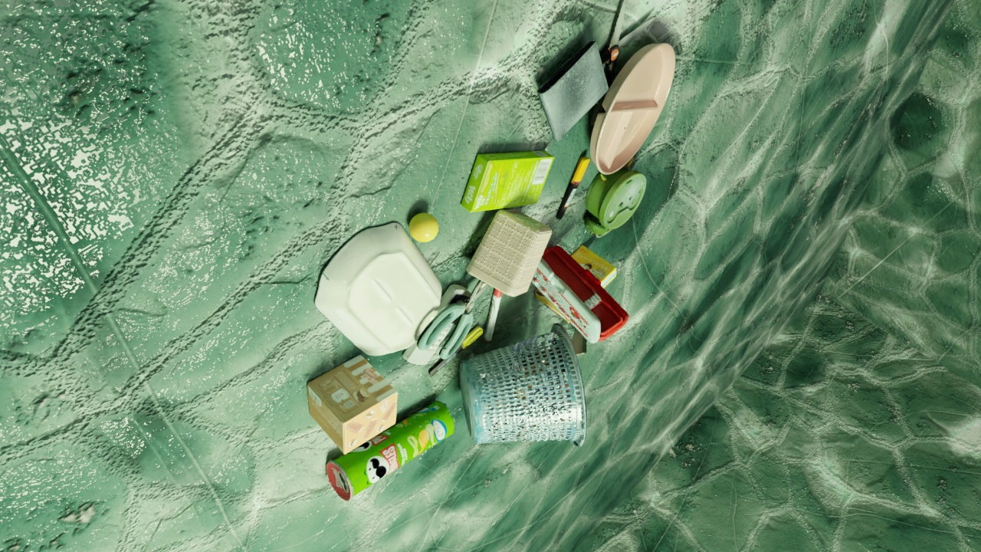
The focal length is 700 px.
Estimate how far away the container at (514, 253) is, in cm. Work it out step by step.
Opposite edges: (530, 217), (493, 288)
Physical size parallel to the image plane ≈ 12.6 cm
Size in pixels = √((530 - 493)² + (288 - 217)²) = 80 px
Distance = focal length · physical size / size in pixels = 700 · 12.6 / 80 = 110.2 cm
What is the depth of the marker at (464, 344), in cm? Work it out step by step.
Opposite edges: (428, 372), (482, 327)
Physical size parallel to the image plane ≈ 12.4 cm
Size in pixels = √((482 - 428)² + (372 - 327)²) = 70 px
Distance = focal length · physical size / size in pixels = 700 · 12.4 / 70 = 124.0 cm
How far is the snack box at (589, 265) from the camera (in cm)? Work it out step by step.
Opposite edges: (601, 257), (550, 309)
Physical size parallel to the image plane ≈ 14.0 cm
Size in pixels = √((601 - 550)² + (309 - 257)²) = 73 px
Distance = focal length · physical size / size in pixels = 700 · 14.0 / 73 = 134.2 cm
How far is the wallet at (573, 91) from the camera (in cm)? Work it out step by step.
Opposite edges: (596, 42), (556, 139)
Physical size parallel to the image plane ≈ 15.3 cm
Size in pixels = √((596 - 556)² + (139 - 42)²) = 105 px
Distance = focal length · physical size / size in pixels = 700 · 15.3 / 105 = 102.0 cm
